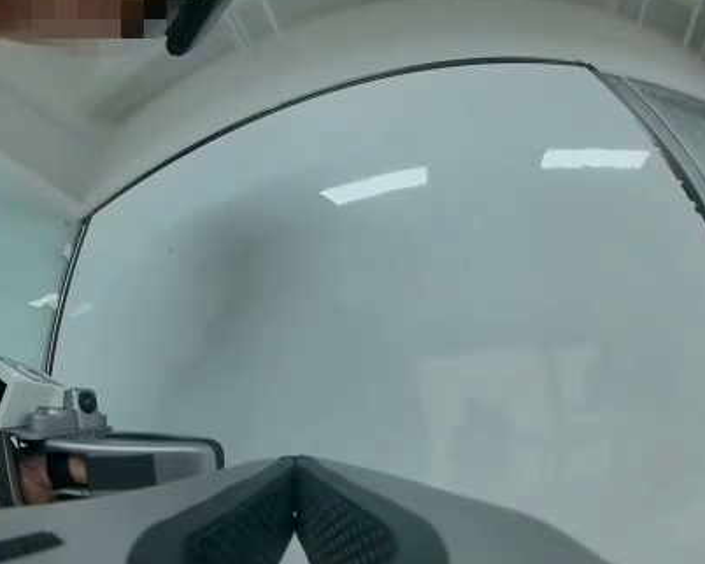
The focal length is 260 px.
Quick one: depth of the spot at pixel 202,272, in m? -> 0.321
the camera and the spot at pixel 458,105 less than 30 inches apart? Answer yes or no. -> Yes.
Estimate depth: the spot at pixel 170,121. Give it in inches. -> 50.6
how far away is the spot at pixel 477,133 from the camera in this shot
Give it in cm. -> 31.8
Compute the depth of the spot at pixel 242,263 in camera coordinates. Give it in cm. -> 31.0
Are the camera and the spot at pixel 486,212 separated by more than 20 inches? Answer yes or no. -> No.
